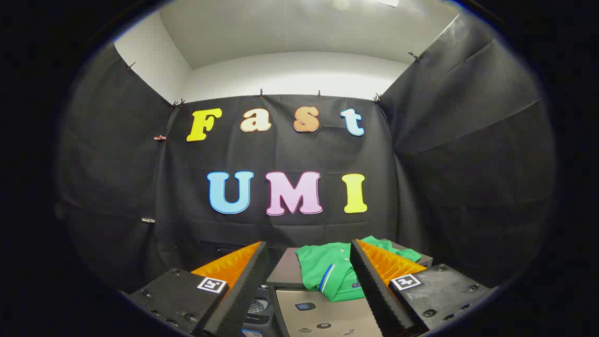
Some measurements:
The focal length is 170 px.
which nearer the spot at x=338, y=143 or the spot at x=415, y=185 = The spot at x=415, y=185.
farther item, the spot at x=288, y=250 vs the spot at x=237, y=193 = The spot at x=237, y=193.
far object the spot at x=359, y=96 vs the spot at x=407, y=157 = The spot at x=359, y=96.
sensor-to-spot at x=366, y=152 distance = 116.5 cm.
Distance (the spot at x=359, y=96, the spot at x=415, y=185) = 111.8 cm.
